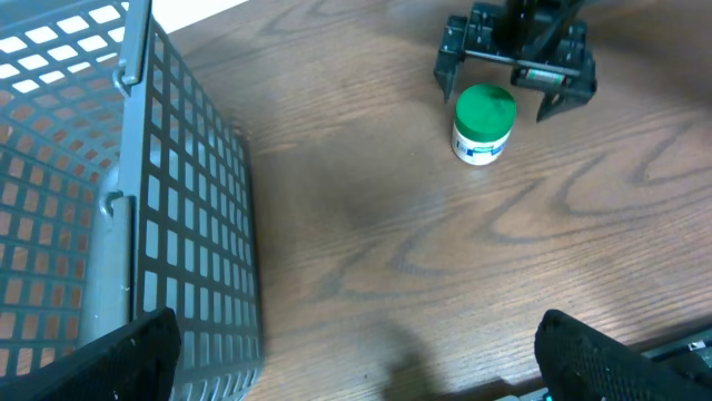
Operator: How much lateral travel brings the tool tip in line with the small container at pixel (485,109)?
[a] left by 5.5 inches
[b] right by 5.5 inches
Robot: b
Operator: To get my fingers lined up with the grey basket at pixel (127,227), which way and how far do I move sideways?
[a] right by 5.1 inches
[b] left by 5.1 inches
Robot: b
Operator: how far do I still have to push forward to be even with the small container
[a] 6.4 inches
[b] 13.1 inches
[c] 1.6 inches
[d] 3.2 inches
Robot: b
Operator: What's the approach-axis offset to the grey basket from the fingertips?
[a] 4.1 inches
[b] 0.9 inches
[c] 1.9 inches
Robot: a
